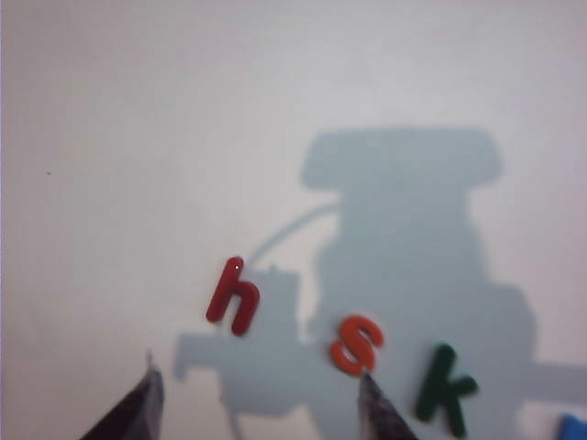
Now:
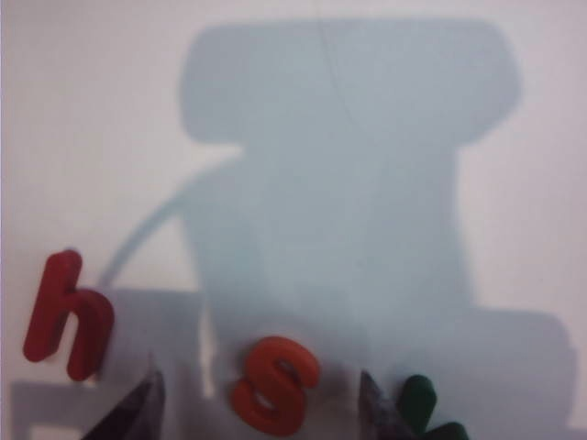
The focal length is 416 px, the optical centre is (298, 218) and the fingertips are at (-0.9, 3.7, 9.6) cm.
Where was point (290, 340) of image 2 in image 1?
[367, 317]
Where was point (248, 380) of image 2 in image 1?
[341, 341]
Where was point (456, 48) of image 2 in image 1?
[462, 146]
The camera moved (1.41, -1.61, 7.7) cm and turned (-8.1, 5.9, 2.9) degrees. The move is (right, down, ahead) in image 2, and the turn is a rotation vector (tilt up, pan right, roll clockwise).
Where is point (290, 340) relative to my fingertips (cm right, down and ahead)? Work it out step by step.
In image 1: (367, 317)
Lens distortion: small
Without the rotation = (367, 317) rotated by (8.1, -5.9, -2.9) degrees = (326, 253)
Parallax in y = 253 − 340 = -87 px
Pixels from centre = 253 − 218 = 35 px
Depth = (focal length × move down − pixels from centre × move ahead) ÷ parallax = (416 × (-1.61) − 35 × 7.7) ÷ (-87) = (-669.76 − 269.5) ÷ (-87) = -939.26 ÷ (-87) = 10.8 cm
Right of the camera = (x − centre x) × depth ÷ focal length = (290 − 298) × 10.8 ÷ 416 = -0.2 cm
Down from the camera = (y − centre y) × depth ÷ focal length = (340 − 218) × 10.8 ÷ 416 = 3.2 cm
From the fingertips = (right, down, depth) − fingertips = (-0.2, 3.2, 10.8) − (-0.9, 3.7, 9.6) = (0.7, -0.5, 1.2) cm
Between the fingers? maybe
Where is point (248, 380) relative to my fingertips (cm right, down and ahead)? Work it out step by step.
In image 1: (341, 341)
Lens distortion: small
Without the rotation = (341, 341) rotated by (8.1, -5.9, -2.9) degrees = (302, 278)
Parallax in y = 278 − 380 = -102 px
Pixels from centre = 278 − 218 = 60 px
Depth = (focal length × move down − pixels from centre × move ahead) ÷ parallax = (416 × (-1.61) − 60 × 7.7) ÷ (-102) = (-669.76 − 462) ÷ (-102) = -1131.76 ÷ (-102) = 11.1 cm
Right of the camera = (x − centre x) × depth ÷ focal length = (248 − 298) × 11.1 ÷ 416 = -1.3 cm
Down from the camera = (y − centre y) × depth ÷ focal length = (380 − 218) × 11.1 ÷ 416 = 4.3 cm
From the fingertips = (right, down, depth) − fingertips = (-1.3, 4.3, 11.1) − (-0.9, 3.7, 9.6) = (-0.4, 0.6, 1.5) cm
Between the fingers? maybe
